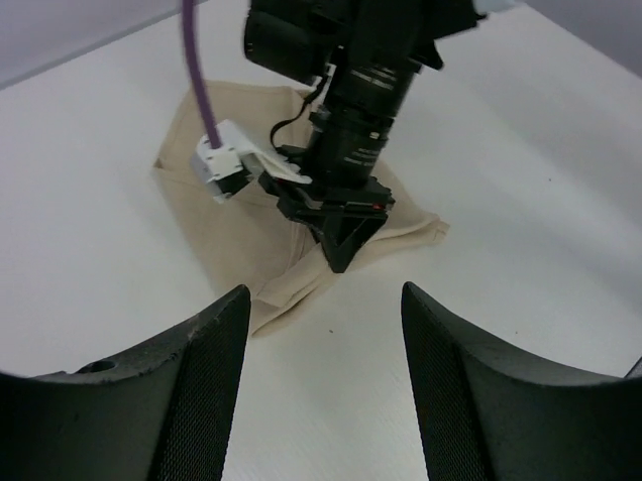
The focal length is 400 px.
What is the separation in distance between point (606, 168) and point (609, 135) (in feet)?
0.185

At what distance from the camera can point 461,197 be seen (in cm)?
44.7

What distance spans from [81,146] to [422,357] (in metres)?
0.484

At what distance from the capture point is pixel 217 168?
24.9 centimetres

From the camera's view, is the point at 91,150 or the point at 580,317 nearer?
the point at 580,317

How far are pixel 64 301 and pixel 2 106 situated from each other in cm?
28.2

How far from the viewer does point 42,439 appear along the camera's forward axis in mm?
48

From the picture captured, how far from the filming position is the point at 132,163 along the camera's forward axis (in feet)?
1.477

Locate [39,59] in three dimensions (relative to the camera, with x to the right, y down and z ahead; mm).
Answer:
(-365, -235, 515)

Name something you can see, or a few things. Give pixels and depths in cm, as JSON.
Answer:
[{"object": "napkin", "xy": [225, 216], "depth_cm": 42.3}]

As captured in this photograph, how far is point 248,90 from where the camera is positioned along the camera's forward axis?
0.505 m

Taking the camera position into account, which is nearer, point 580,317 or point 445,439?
point 445,439

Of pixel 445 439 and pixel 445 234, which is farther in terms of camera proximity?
pixel 445 234

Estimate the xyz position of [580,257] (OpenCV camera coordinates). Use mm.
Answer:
(281, 19, 419)

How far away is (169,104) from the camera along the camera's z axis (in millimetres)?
492

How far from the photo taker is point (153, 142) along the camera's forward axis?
0.464m

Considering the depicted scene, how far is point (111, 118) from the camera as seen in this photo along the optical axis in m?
0.479

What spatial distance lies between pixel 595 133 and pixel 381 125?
0.376m
